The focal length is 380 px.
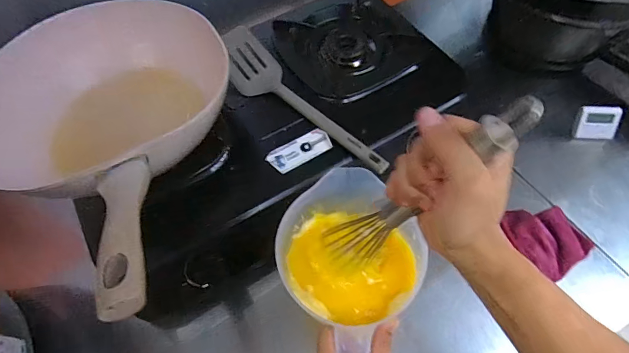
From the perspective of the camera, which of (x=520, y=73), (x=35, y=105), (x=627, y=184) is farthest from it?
(x=520, y=73)

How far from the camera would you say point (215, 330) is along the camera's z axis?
61.2 centimetres

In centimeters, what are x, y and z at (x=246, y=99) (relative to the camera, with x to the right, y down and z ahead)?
(-10.1, -11.5, 57.0)

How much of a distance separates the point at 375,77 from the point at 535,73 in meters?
0.323

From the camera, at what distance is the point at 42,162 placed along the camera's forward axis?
0.487 metres

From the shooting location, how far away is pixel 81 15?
50.8 centimetres

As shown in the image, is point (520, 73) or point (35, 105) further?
point (520, 73)

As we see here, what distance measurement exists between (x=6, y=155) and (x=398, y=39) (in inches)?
22.50

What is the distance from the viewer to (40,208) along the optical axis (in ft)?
2.290

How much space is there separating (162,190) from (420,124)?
1.272ft

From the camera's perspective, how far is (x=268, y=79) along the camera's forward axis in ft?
1.922

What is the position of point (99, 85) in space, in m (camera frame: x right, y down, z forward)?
(-0.300, -0.128, 0.534)

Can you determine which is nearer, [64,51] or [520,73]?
[64,51]

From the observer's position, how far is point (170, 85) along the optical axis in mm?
549

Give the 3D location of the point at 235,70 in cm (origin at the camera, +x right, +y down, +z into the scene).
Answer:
(-11.8, -15.9, 57.3)

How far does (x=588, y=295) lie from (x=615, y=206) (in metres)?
0.160

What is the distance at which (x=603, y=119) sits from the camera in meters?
0.614

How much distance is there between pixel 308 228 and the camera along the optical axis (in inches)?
17.44

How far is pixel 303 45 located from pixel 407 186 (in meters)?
0.415

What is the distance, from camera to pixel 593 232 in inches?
22.41

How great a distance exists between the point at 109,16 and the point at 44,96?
137mm

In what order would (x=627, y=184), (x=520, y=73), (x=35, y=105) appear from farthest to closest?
(x=520, y=73), (x=627, y=184), (x=35, y=105)

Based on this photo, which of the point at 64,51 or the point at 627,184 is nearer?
the point at 64,51
